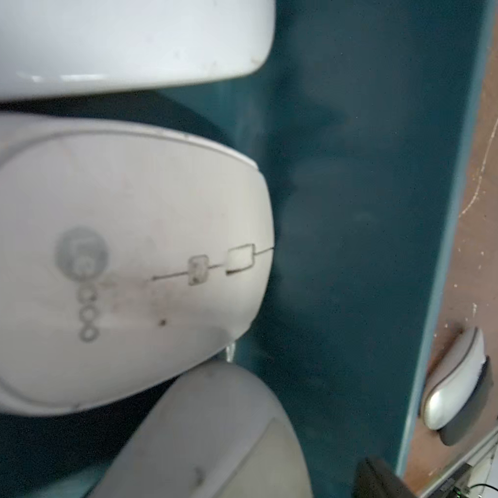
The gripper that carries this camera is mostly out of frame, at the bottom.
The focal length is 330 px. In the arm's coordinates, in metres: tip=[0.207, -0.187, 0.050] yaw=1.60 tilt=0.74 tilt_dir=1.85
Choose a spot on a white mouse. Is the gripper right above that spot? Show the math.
White mouse: pixel (51, 255)
Where the gripper would land: (180, 420)
Error right in the image ≈ -0.038 m
Error up in the image ≈ 0.065 m
Image right, in the arm's axes = (cos(yaw), sin(yaw)) = (cos(1.60), sin(1.60)) = (-0.029, 1.000)
Image up, in the arm's axes = (-sin(yaw), cos(yaw)) = (-1.000, -0.029)
Move = error right × image right + error up × image up = -0.038 × (-0.029, 1.000) + 0.065 × (-1.000, -0.029) = (-0.064, -0.040) m
Goal = tip + move = (0.207, -0.187) + (-0.064, -0.040) = (0.143, -0.227) m
Distance to move = √((-0.064)² + (-0.040)²) = 0.075 m
Lined up (within 0.02 m)? 0.075 ≥ 0.02, so no
